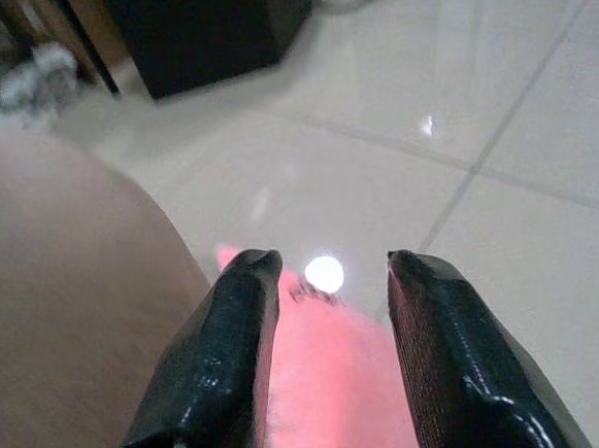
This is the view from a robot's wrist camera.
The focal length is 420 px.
Q: What's the distance from my viewpoint to pixel (334, 167) (centimeters)? Roughly is fine. Format: JSON
A: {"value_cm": 87}
Q: Distance of pixel (500, 156) relative to pixel (588, 199) (centimeters)? Roughly is fine. Format: JSON
A: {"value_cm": 17}
Q: How far does pixel (288, 238) lie from the point of view of this shot (centimeters)? Roughly is fine. Format: JSON
A: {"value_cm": 77}
Q: how far away is pixel (519, 218) from the camera in this shot
Measure in centimeters. Roughly is fine. Format: JSON
A: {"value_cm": 71}
Q: Compute the depth of pixel (427, 184) in camera coordinates. Measure in centimeters. Roughly is fine. Format: JSON
A: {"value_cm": 80}
Q: What distance separates pixel (428, 241) from the camera (centimeters)? Roughly is fine. Format: JSON
A: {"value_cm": 72}
Q: What depth does the camera see pixel (500, 156) at (centimeters)? Roughly is fine. Format: JSON
A: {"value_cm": 81}
Q: Depth estimate for pixel (588, 199), please. Measure in centimeters. Roughly is fine. Format: JSON
A: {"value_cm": 71}
